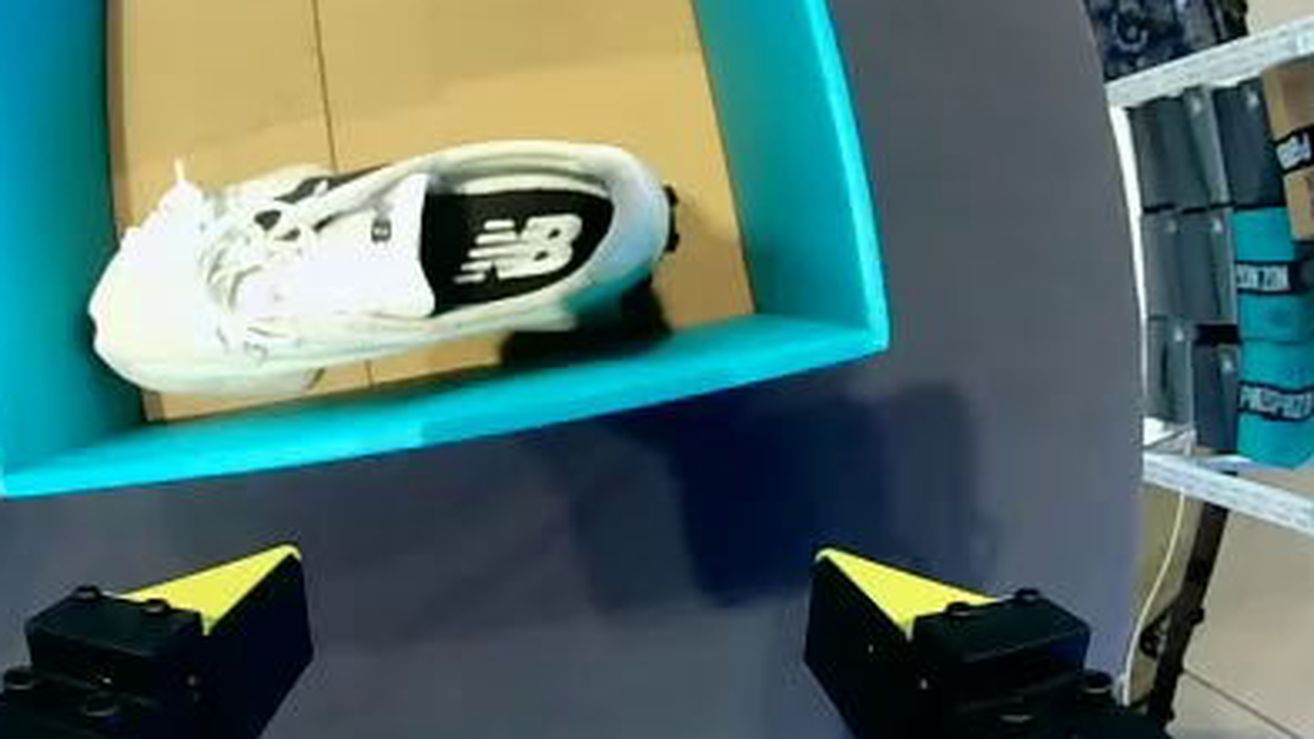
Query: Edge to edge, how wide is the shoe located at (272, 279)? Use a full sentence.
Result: The estimated width of the shoe located at (272, 279) is 7.3 centimeters.
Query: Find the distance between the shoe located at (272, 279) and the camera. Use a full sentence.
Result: From the lens, the shoe located at (272, 279) is about 27.1 centimeters away.
